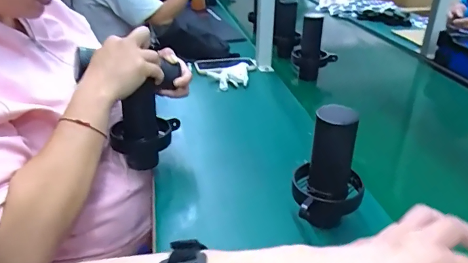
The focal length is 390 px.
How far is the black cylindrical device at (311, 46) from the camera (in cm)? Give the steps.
Edges: (314, 12), (314, 80)
Physical span ≈ 18.9 cm
Span in pixels = 80 - 12 = 68 px
Distance from the camera = focal length · physical span / span in pixels = 390 · 18.9 / 68 = 108.4 cm
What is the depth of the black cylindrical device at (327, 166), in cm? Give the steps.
Edges: (328, 104), (327, 229)
Physical span ≈ 16.4 cm
Span in pixels = √((328 - 327)² + (229 - 104)²) = 125 px
Distance from the camera = focal length · physical span / span in pixels = 390 · 16.4 / 125 = 51.2 cm
